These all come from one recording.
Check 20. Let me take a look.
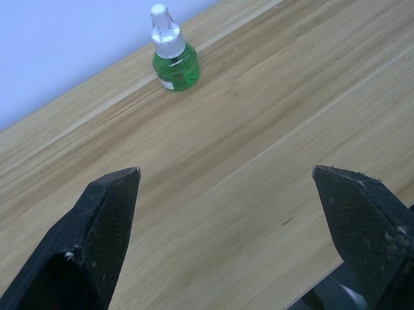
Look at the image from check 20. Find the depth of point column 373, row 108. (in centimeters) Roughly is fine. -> 24 centimetres
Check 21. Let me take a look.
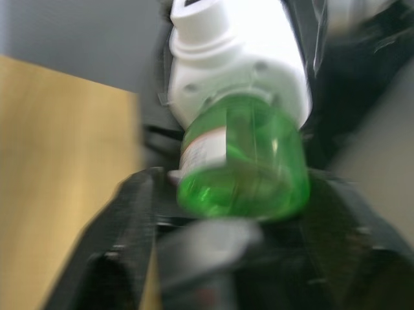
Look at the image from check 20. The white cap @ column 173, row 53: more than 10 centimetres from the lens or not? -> yes
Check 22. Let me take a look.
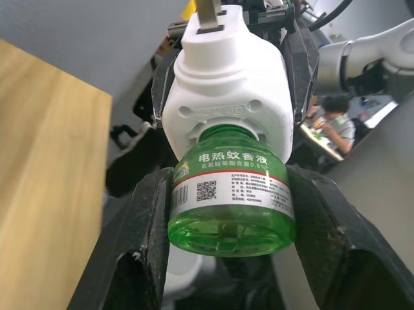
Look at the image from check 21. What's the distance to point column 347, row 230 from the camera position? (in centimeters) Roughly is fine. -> 6 centimetres
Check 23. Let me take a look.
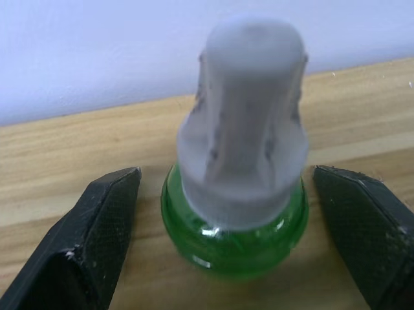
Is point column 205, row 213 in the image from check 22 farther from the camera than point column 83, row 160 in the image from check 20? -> no
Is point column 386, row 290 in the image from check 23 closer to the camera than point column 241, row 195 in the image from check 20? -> yes
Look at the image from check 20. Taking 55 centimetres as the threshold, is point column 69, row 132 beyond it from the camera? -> no
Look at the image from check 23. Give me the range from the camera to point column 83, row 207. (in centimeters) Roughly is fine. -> 7 centimetres
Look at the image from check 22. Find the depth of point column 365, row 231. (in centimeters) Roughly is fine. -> 6 centimetres
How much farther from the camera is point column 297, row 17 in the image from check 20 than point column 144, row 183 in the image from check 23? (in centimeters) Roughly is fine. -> 20 centimetres
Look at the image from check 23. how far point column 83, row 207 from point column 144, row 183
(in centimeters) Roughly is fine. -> 4 centimetres
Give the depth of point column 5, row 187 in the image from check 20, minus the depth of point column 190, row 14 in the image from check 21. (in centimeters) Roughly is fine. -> 20 centimetres
